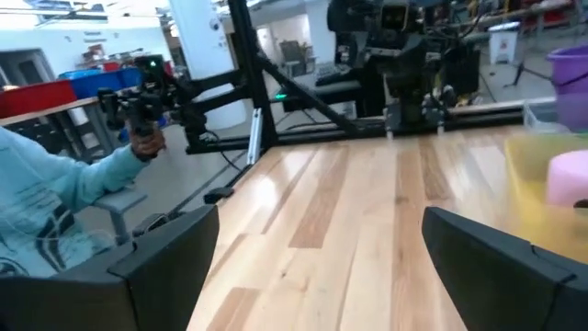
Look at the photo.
Distance the end effector must still advance to draw level with the pink die at [568, 165] in cm? Return JSON.
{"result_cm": 18.0}
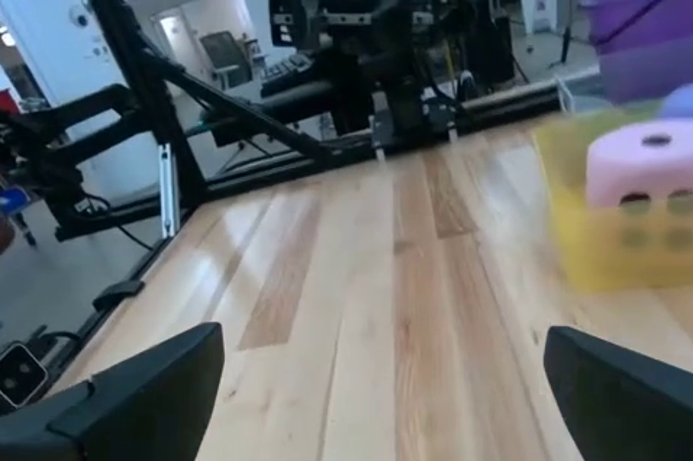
Distance the end effector must still advance to draw level with the pink die at [663, 158] in cm? Return JSON.
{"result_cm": 19.4}
